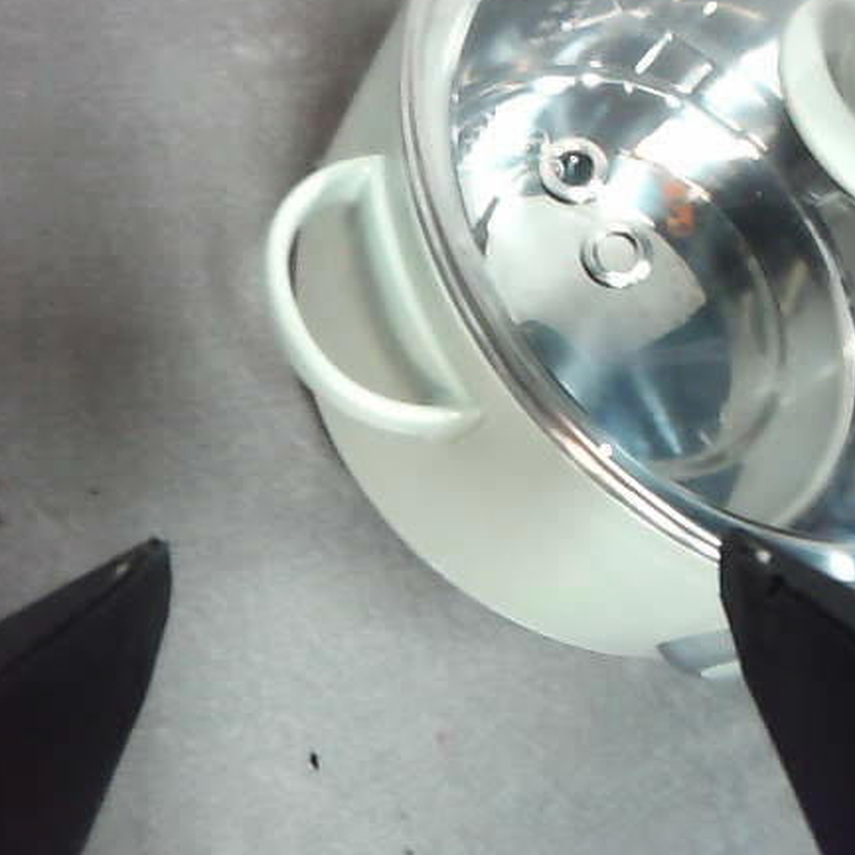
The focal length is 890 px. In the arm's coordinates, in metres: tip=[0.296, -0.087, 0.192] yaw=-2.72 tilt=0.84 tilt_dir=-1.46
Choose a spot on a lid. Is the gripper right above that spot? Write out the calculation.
Lid: at (751, 257)
Spot straight below the gripper: (266, 687)
Offset right in the image ≈ 0.180 m
Offset up in the image ≈ 0.169 m
Image right, in the arm's axes = (cos(yaw), sin(yaw)) = (cos(-2.72), sin(-2.72)) = (-0.912, -0.409)
Image up, in the arm's axes = (-sin(yaw), cos(yaw)) = (0.409, -0.912)
Move = offset right · image right + offset up · image up = 0.180 · (-0.912, -0.409) + 0.169 · (0.409, -0.912) = (-0.095, -0.228) m
Target = tip + move = (0.296, -0.087) + (-0.095, -0.228) = (0.201, -0.315) m
Length of the move = √((-0.095)² + (-0.228)²) = 0.247 m
Lined up (within 0.02 m)? 0.247 ≥ 0.02, so no
